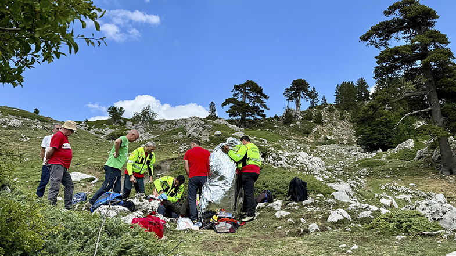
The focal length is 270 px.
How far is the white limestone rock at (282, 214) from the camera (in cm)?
685.2
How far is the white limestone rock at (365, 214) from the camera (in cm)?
601.8
